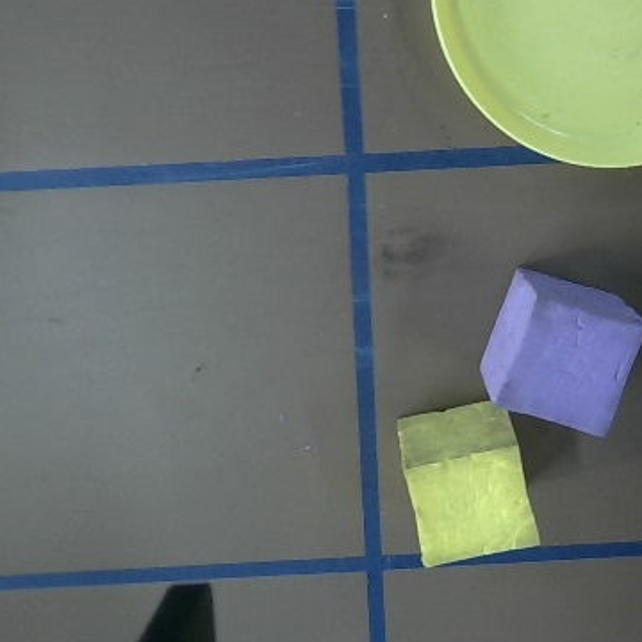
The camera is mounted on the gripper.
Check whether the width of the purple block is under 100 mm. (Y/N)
Y
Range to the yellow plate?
Its depth is about 409 mm.
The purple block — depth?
The depth is 396 mm.
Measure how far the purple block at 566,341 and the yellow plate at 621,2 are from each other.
I get 171 mm.
